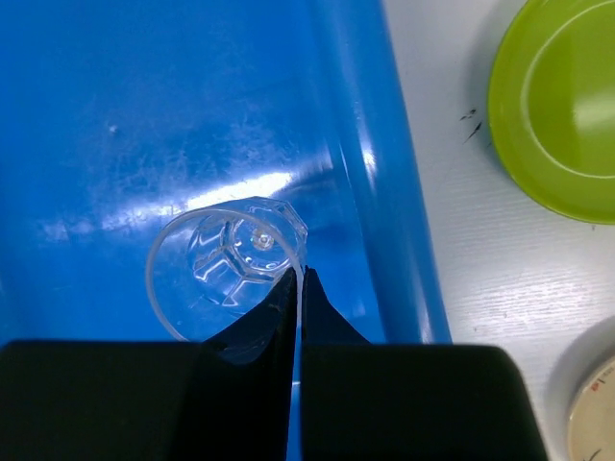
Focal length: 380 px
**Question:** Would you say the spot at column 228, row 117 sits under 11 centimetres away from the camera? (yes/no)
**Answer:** no

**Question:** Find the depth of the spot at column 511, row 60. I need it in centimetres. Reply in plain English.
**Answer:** The distance from the camera to the spot at column 511, row 60 is 21.0 centimetres.

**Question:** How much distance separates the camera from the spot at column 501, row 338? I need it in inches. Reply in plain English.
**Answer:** The camera sees the spot at column 501, row 338 at a depth of 10.2 inches.

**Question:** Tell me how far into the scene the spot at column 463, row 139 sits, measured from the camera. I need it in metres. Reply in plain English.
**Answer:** The spot at column 463, row 139 sits 0.236 metres from the camera.

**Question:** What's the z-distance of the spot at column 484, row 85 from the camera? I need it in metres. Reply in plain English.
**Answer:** The camera sees the spot at column 484, row 85 at a depth of 0.227 metres.

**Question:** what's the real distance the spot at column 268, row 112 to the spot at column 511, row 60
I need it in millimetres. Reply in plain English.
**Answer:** The spot at column 268, row 112 and the spot at column 511, row 60 sit about 147 millimetres from each other.

